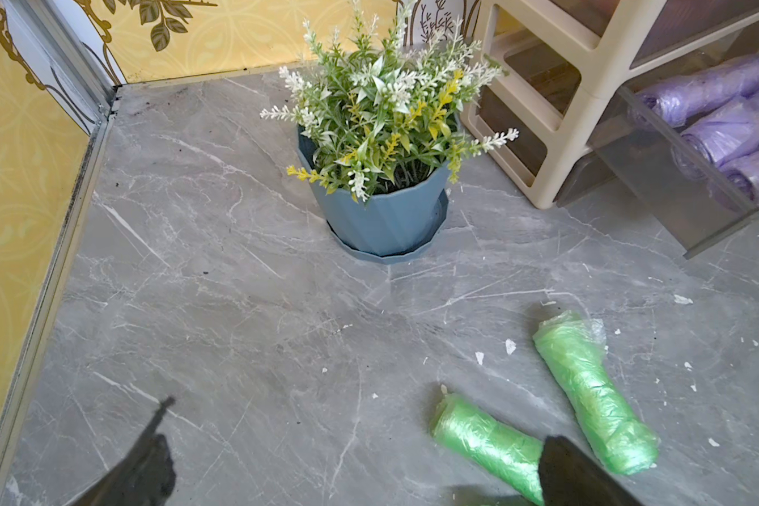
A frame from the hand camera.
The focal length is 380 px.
> From the wrist camera view, how far is the potted plant from the fingertips, in cm? Just the number.
19.2
> From the wrist camera view, how far is the drawer at (699,205) from the fingertips, in cm? Just the number.
30.3
> From the wrist camera view, how far is the lilac roll at (733,130) from the fingertips, in cm? Just the number.
37.3
